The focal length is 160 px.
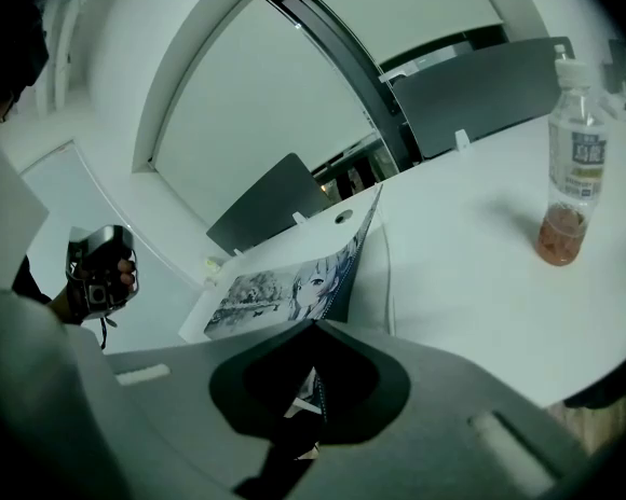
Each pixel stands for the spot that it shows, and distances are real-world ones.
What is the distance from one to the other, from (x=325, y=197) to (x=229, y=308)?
0.559 m

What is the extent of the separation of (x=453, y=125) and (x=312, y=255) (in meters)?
0.565

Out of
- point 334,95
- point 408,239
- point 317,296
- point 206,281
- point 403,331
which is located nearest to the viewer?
point 403,331

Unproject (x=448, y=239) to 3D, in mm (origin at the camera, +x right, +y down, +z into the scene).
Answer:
(228, -15, 226)

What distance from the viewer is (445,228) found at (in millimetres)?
242

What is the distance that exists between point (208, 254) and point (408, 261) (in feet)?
4.236

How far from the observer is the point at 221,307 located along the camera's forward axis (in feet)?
2.081

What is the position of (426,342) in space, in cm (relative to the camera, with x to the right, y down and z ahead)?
(13.9, 11.6, 16.3)

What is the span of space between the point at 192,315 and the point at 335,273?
1002mm

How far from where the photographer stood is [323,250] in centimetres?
45.0

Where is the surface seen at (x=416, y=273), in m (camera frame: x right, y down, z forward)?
(0.161, 0.038, 0.229)

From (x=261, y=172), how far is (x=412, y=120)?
0.683 metres

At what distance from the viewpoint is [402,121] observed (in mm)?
520

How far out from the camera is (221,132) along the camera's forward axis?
63.0 centimetres

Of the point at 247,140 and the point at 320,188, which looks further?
the point at 247,140

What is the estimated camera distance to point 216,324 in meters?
0.559

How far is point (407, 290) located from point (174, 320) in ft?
4.246

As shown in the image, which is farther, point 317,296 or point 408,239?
point 317,296

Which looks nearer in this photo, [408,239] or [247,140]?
[408,239]

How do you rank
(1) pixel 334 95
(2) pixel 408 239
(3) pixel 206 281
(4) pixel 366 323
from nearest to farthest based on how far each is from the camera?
(4) pixel 366 323
(2) pixel 408 239
(1) pixel 334 95
(3) pixel 206 281

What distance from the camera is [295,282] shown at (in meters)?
0.430

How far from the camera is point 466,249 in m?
0.194

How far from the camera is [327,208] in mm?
626
